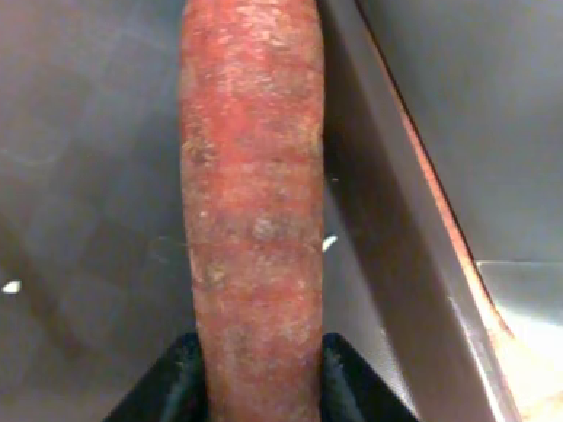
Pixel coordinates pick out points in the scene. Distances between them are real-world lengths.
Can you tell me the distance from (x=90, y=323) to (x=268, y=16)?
69mm

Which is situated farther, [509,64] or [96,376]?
[96,376]

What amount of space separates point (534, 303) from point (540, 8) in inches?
2.23

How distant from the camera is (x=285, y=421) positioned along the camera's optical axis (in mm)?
80

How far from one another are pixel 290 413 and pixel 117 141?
0.063 m

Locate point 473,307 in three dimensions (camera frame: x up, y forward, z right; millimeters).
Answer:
(-18, 93, 37)

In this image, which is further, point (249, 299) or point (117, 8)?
point (117, 8)

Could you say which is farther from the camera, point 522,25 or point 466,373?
point 466,373

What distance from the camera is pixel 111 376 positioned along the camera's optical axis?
0.096 metres

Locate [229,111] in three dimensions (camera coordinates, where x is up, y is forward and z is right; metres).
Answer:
(0.016, 0.075, -0.008)

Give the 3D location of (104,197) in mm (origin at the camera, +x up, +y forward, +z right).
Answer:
(3, 97, -37)

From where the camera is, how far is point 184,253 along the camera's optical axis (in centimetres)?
9.9

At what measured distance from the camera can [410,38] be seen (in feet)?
0.307

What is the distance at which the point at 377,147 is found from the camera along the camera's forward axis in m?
0.093

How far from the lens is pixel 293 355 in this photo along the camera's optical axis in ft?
0.262

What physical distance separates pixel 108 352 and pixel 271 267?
4.4 centimetres

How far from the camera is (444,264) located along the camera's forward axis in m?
0.092

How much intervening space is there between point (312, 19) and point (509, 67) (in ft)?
0.107

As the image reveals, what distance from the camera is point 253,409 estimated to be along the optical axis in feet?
0.261

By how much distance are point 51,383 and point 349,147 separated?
78mm

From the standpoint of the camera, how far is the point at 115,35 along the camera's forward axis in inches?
3.87
